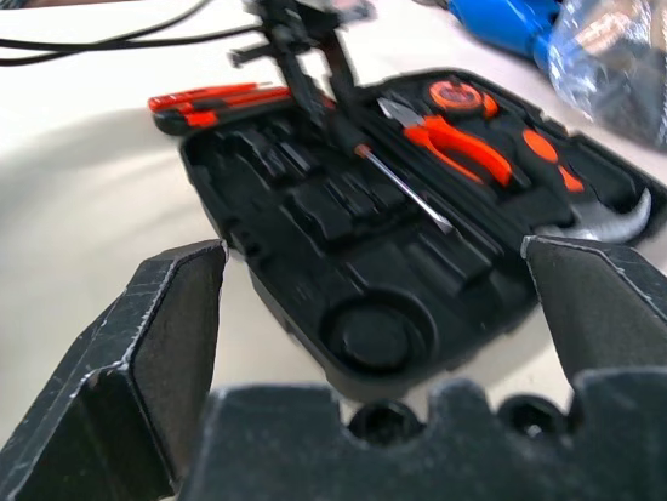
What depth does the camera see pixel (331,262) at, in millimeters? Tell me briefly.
About 272 mm from the camera.
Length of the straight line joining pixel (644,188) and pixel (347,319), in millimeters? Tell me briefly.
Estimated: 240 mm.
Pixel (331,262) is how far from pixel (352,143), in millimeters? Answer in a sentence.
That's roughly 99 mm.
